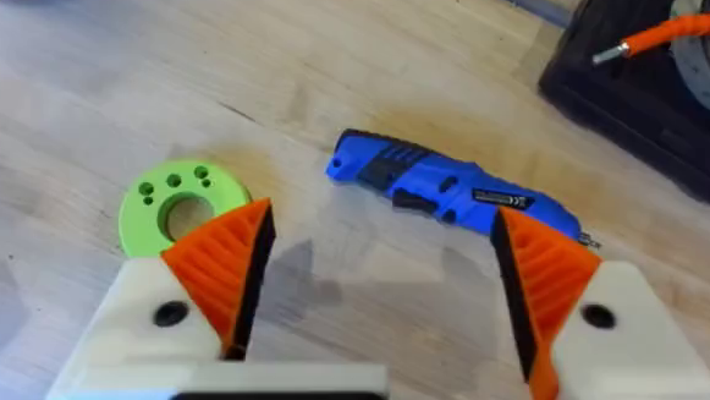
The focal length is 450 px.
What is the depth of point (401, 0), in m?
0.416
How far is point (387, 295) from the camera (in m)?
0.351
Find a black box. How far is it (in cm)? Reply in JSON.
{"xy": [666, 92], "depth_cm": 36.7}
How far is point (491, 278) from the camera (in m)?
0.369
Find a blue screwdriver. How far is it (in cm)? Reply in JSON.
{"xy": [452, 192], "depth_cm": 33.5}
